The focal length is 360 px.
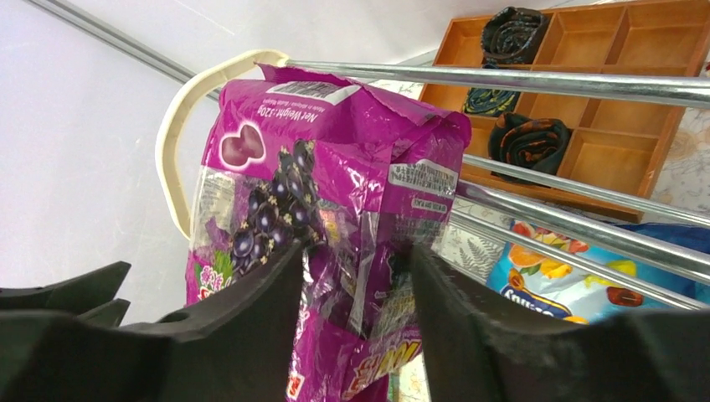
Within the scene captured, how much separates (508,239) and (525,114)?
25.6 cm

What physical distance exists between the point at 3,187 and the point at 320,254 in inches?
30.74

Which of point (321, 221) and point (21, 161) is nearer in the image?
point (321, 221)

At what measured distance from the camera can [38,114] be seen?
67.1 cm

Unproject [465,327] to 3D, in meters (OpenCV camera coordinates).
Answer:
(0.019, 0.022, 0.065)

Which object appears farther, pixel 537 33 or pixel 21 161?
pixel 21 161

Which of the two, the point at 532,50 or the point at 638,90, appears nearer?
the point at 638,90

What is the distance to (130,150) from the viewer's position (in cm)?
78.7

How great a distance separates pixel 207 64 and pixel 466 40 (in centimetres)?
58.6

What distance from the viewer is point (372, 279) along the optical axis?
0.134 m

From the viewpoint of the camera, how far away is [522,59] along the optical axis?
50.3 cm

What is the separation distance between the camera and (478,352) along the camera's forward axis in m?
0.056

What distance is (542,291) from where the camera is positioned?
1.288 ft

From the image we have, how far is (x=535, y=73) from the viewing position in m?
0.166

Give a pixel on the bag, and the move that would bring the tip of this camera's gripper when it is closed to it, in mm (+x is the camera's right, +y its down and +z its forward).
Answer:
(335,167), offset (-8, -33, -10)

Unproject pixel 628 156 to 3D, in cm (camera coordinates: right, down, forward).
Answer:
(32.2, -5.8, 42.6)

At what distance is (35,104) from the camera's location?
669 millimetres

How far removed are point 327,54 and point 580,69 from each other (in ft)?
1.559
